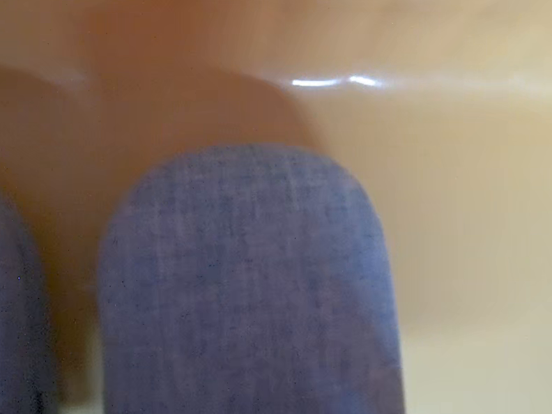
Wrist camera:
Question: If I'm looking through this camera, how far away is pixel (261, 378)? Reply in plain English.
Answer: From the lens, pixel (261, 378) is about 3.1 in away.

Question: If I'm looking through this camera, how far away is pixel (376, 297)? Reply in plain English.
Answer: From the lens, pixel (376, 297) is about 3.5 in away.

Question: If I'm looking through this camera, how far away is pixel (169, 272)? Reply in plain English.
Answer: From the lens, pixel (169, 272) is about 3.0 in away.

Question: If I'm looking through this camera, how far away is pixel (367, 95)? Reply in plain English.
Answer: From the lens, pixel (367, 95) is about 4.5 in away.

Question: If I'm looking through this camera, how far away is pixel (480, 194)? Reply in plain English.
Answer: From the lens, pixel (480, 194) is about 4.9 in away.

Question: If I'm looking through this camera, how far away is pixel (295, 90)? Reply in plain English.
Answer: From the lens, pixel (295, 90) is about 4.4 in away.

